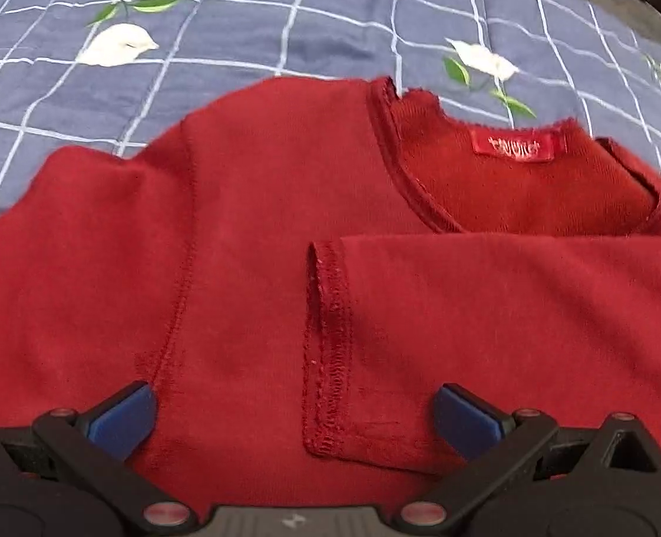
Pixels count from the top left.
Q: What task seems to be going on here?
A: Folding a garment.
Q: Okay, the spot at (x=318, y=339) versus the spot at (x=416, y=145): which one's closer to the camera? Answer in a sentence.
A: Checking the spot at (x=318, y=339) against the spot at (x=416, y=145), the one with less depth is the spot at (x=318, y=339).
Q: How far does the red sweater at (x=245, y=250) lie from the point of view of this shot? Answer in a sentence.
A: The red sweater at (x=245, y=250) is at a depth of 6.5 in.
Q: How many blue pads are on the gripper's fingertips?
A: There are two blue pads.
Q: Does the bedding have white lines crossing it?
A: Yes, it does.
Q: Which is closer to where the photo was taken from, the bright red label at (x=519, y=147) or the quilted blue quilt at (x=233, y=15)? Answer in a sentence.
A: In this photo, of the bright red label at (x=519, y=147) and the quilted blue quilt at (x=233, y=15), the one closer to the camera is the bright red label.
